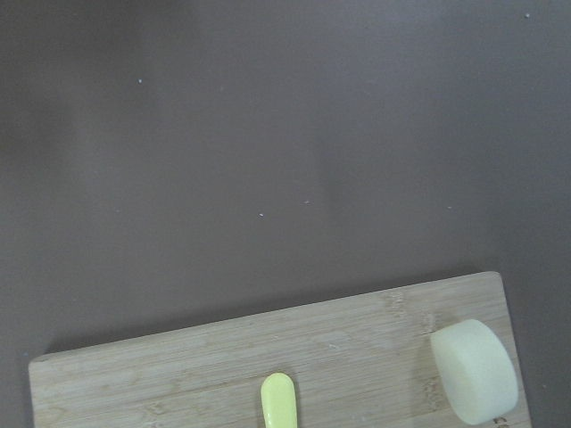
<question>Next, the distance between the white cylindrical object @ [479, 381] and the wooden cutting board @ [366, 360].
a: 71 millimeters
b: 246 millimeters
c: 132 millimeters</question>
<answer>a</answer>
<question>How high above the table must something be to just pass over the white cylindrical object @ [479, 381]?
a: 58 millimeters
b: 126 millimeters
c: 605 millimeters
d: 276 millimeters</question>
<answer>a</answer>
